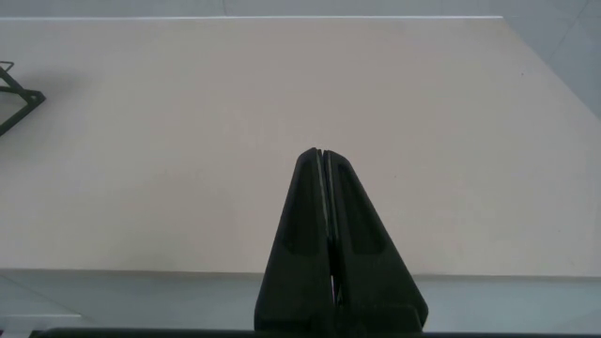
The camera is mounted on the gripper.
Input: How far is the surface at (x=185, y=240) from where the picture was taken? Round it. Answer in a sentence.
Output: The range from the camera to the surface at (x=185, y=240) is 35 cm.
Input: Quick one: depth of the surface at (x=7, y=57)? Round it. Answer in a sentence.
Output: Along the camera's viewing axis, the surface at (x=7, y=57) is 59 cm out.
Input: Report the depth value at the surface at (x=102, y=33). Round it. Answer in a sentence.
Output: The surface at (x=102, y=33) sits 65 cm from the camera.
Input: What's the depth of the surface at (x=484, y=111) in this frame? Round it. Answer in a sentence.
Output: The camera is separated from the surface at (x=484, y=111) by 49 cm.
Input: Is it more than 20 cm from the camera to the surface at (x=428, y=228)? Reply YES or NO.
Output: YES
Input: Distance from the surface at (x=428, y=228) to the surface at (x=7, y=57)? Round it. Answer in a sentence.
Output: The straight-line distance between the surface at (x=7, y=57) and the surface at (x=428, y=228) is 81 cm.
